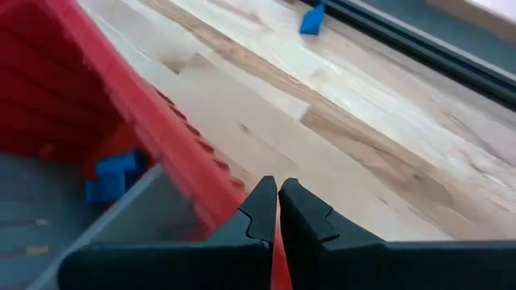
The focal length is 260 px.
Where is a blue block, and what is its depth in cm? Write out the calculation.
Pixel: (314, 16)
Edge pixels: (303, 15), (323, 22)
Size in the image = sqrt((323 - 303)^2 + (22 - 15)^2) = 21 px
Real size: about 3.0 cm
Distance = focal length * real size / size in the image = 260 * 3.0 / 21 = 37.1 cm
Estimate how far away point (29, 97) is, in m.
0.253
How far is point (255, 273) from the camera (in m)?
0.036
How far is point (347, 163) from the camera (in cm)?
31.8
